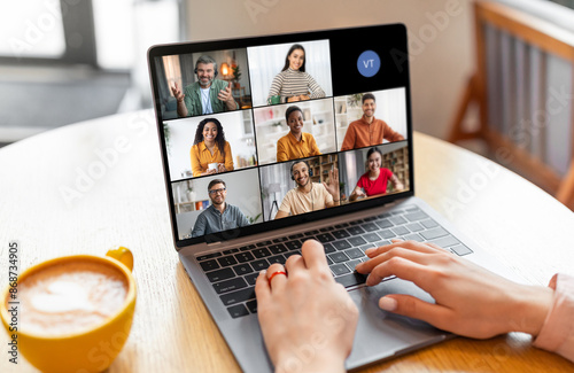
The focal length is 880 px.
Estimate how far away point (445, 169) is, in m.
1.114
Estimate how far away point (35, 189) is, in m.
1.062
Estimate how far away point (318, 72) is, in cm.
92.8
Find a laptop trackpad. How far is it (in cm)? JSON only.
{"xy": [388, 325], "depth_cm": 78.1}
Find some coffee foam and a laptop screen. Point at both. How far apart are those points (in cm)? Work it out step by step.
Coffee foam: pixel (70, 297), depth ~ 72.6 cm
Laptop screen: pixel (281, 127), depth ~ 91.4 cm
Difference in the image plane ~ 23.0 cm
Depth difference = 91.4 - 72.6 = 18.8 cm
Distance = sqrt(difference in the image plane**2 + depth difference**2) = sqrt(23.0**2 + 18.8**2) = 29.7 cm
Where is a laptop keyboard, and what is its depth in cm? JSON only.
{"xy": [336, 250], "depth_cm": 89.8}
